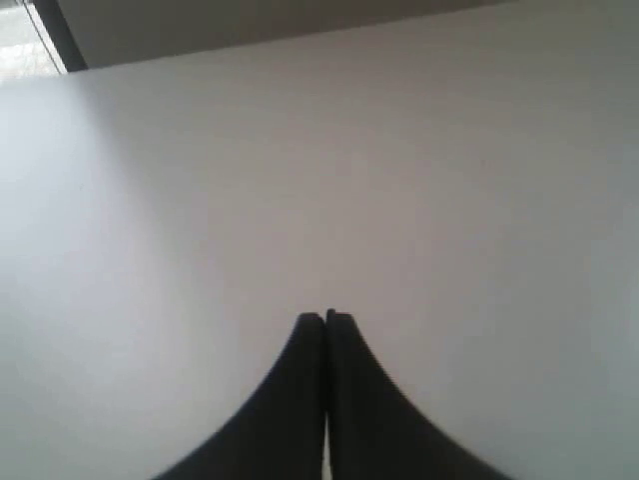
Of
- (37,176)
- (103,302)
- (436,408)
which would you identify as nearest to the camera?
(436,408)

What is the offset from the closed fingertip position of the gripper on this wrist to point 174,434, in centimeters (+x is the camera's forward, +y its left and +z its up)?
(12.5, 7.2, -7.5)

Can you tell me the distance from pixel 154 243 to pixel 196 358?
11.7 centimetres

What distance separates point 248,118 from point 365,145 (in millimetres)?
141

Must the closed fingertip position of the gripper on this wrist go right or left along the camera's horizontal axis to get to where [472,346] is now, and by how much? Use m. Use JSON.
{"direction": "right", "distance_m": 0.081}

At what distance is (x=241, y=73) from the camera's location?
0.606m

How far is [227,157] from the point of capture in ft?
1.475

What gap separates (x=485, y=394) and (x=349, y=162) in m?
0.226

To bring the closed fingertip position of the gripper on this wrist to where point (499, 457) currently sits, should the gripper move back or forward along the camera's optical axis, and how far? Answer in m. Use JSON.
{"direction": "forward", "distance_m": 0.097}

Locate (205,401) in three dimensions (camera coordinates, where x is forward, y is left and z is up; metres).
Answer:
(0.258, 0.059, -0.096)

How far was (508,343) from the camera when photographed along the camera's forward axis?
0.263 m

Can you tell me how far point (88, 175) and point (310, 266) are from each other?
0.841ft

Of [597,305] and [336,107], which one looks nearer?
[597,305]

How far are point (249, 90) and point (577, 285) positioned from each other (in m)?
0.403

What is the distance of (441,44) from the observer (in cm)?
58.6

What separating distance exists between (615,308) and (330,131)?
276 mm

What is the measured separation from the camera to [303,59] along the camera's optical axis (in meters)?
0.614

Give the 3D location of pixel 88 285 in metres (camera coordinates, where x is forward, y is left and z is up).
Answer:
(0.340, 0.157, -0.047)

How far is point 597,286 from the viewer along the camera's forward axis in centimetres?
28.4

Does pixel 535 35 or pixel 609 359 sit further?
pixel 535 35

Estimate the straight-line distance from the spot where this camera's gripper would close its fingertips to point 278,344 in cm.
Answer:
16.5

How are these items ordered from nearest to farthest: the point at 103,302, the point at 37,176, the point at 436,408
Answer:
the point at 436,408
the point at 103,302
the point at 37,176

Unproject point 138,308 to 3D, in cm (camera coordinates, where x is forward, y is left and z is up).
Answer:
(31.8, 11.5, -5.8)

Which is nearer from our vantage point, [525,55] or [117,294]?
[117,294]

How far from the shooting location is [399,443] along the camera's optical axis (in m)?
0.067

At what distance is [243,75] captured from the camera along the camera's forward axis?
0.600 m

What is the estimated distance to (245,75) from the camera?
23.59 inches
